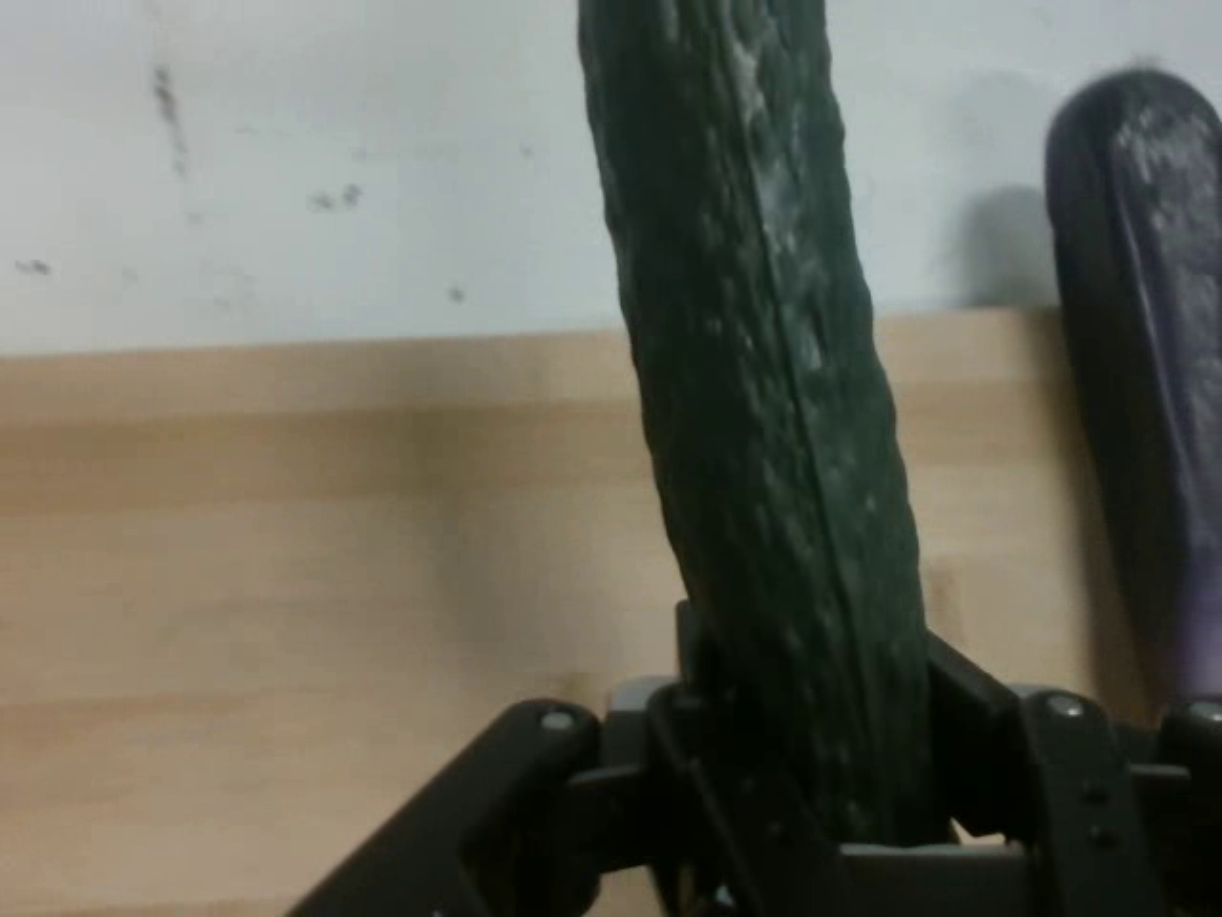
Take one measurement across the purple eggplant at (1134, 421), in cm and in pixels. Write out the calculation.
Physical span ~ 13.2 cm
Endpoints: (1134, 71), (1134, 631)
Apparent span = 631 - 71 = 560 px
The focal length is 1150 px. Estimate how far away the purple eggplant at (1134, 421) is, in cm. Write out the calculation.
Depth = focal length * physical span / apparent span = 1150 * 13.2 / 560 = 27.1 cm
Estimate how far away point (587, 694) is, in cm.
26.7
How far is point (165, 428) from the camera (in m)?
0.286
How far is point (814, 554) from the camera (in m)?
0.130
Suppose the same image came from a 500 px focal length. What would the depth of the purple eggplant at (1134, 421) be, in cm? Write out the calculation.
Depth = focal length * physical span / apparent span = 500 * 13.2 / 560 = 11.8 cm
